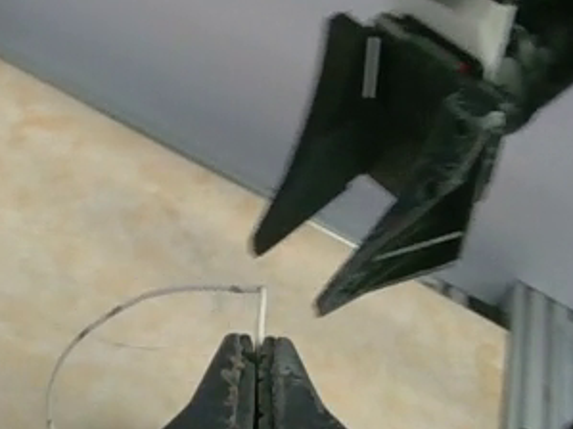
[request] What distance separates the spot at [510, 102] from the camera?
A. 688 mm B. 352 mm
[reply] B
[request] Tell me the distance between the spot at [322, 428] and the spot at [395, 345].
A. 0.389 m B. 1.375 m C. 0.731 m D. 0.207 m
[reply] C
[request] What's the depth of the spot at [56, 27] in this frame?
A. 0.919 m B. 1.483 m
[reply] A
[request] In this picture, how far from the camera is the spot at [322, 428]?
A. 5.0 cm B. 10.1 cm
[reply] B
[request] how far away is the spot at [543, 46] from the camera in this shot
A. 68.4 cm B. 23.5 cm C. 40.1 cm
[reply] C
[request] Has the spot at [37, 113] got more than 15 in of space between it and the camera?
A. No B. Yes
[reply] B
